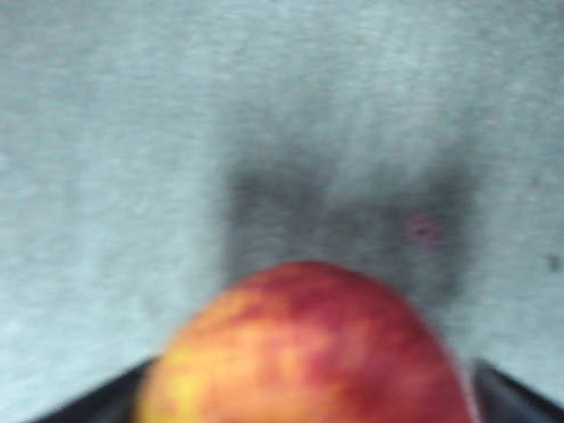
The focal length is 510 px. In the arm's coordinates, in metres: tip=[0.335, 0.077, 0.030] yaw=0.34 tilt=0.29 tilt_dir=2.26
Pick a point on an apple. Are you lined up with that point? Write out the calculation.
Apple: pixel (308, 391)
Where the gripper would land: (327, 369)
Offset right in the picture ≈ 0.001 m
Offset up in the picture ≈ 0.010 m (measured in the arm's xy plane; from this camera angle, the point appears below the landing spot)
Picture right, in the arm's axes = (cos(yaw), sin(yaw)) = (cos(0.34), sin(0.34)) = (0.943, 0.333)
Picture up, in the arm's axes = (-sin(yaw), cos(yaw)) = (-0.333, 0.943)
Move = offset right × picture right + offset up × picture up = 0.001 × (0.943, 0.333) + 0.010 × (-0.333, 0.943) = (-0.002, 0.010) m
New position = tip + move = (0.335, 0.077) + (-0.002, 0.010) = (0.333, 0.087) m
Length of the move = √((-0.002)² + 0.010²) = 0.010 m
Lined up (within 0.02 m)? 0.010 < 0.02, so yes
